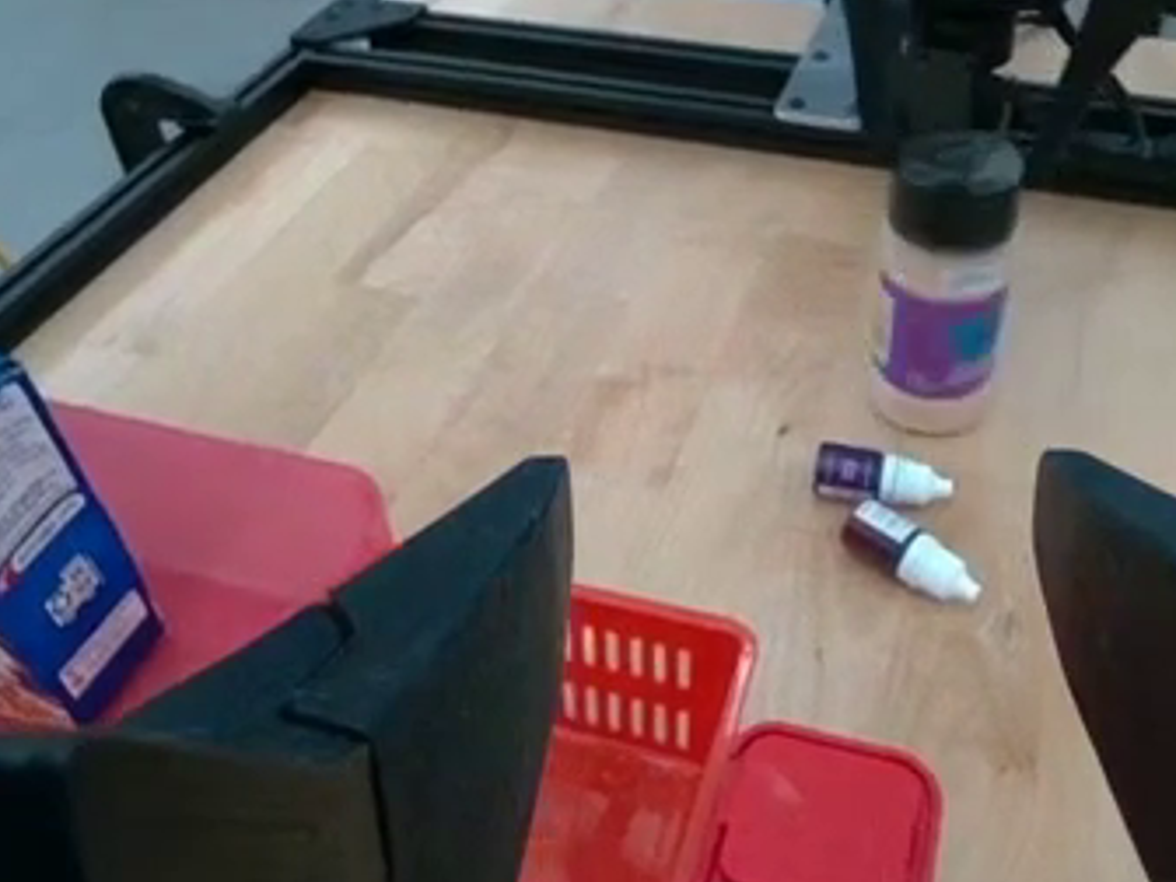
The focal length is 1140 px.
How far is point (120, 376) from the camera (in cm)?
47.7
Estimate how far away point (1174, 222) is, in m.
0.532
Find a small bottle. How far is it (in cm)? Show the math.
Position in the image: (880, 533)
Edge pixels: (849, 515), (979, 598)
Size in the image = √((979 − 849)² + (598 − 515)²) = 154 px
True size ≈ 4.9 cm
Depth = focal length × true size / size in the image = 1140 × 4.9 / 154 = 36.3 cm
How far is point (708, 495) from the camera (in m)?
0.417
